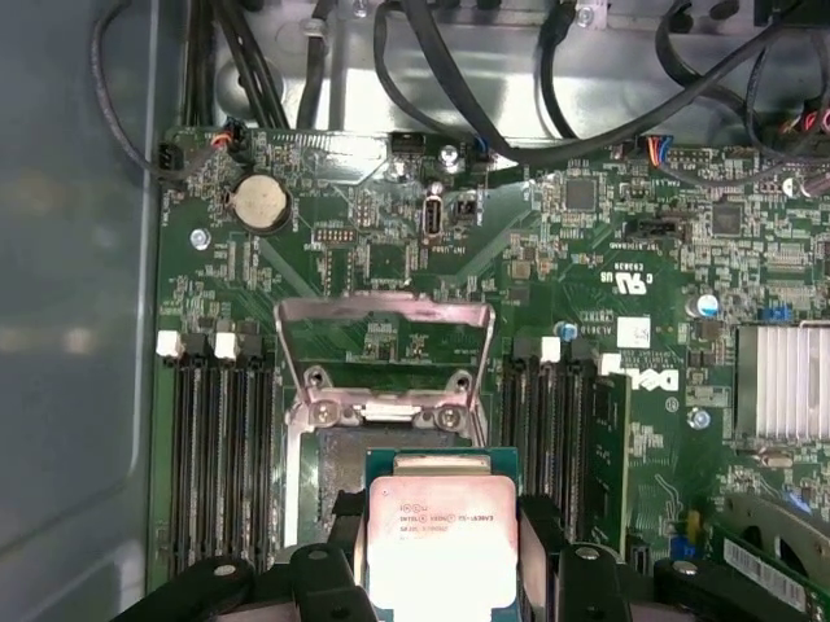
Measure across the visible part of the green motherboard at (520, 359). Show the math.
True size ≈ 22.3 cm
Edge pixels: (158, 359), (739, 359)
Size in pixels = 739 − 158 = 581 px
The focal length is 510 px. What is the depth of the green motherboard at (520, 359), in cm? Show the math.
Distance = focal length × true size / size in pixels = 510 × 22.3 / 581 = 19.6 cm
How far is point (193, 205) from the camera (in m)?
0.200
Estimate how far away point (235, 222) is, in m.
0.200
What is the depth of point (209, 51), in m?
0.216
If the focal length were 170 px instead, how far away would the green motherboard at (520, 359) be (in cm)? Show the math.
Distance = focal length × true size / size in pixels = 170 × 22.3 / 581 = 6.5 cm
